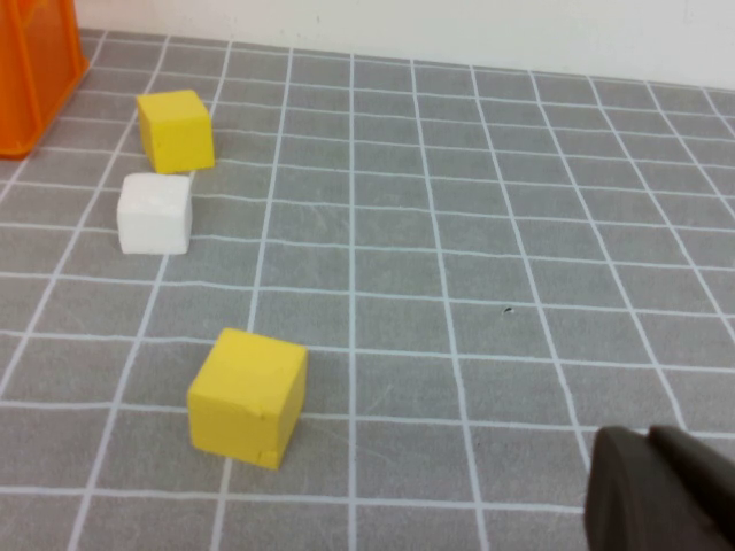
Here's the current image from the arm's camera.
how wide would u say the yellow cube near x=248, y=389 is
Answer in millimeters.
44 mm
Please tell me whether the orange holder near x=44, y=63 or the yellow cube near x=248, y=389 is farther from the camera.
The orange holder
